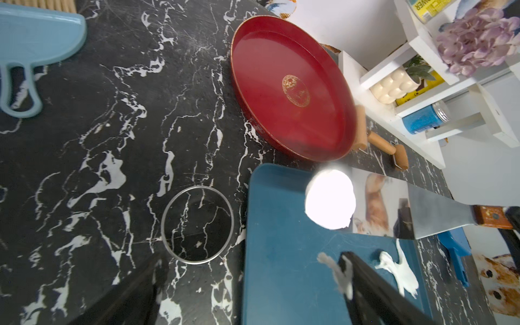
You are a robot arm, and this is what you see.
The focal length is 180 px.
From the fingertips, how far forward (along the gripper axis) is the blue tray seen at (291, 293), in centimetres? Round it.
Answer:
7 centimetres
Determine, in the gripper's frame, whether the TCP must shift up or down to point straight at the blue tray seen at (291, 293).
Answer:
down
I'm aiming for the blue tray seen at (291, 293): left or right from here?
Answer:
right
